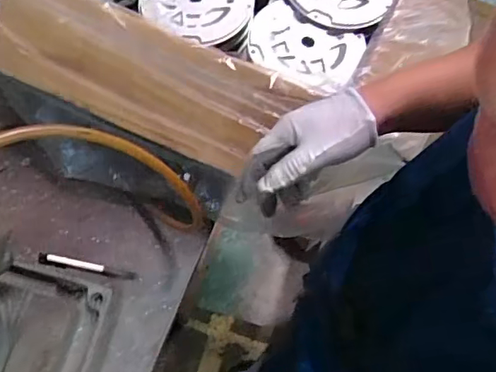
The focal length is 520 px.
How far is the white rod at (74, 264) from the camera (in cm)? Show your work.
Opposite edges: (45, 258), (104, 269)
Actual span ≈ 8.4 cm
Apparent span = sqrt((104 - 45)^2 + (269 - 258)^2) = 60 px
Depth = focal length * actual span / apparent span = 520 * 8.4 / 60 = 72.8 cm
